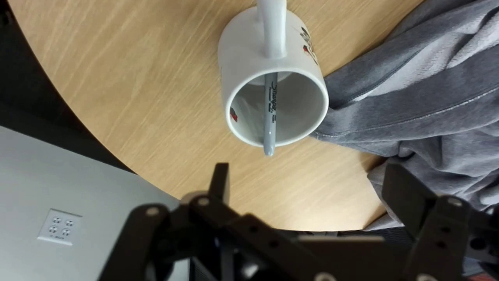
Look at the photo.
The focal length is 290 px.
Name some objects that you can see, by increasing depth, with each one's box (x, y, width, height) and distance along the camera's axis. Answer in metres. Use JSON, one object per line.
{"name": "white mug", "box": [218, 0, 111, 147], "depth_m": 0.206}
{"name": "gray marker", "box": [264, 73, 14, 83], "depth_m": 0.262}
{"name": "gray cloth", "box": [312, 0, 187, 210], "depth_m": 0.335}
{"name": "white wall outlet", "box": [37, 209, 45, 36], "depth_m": 1.159}

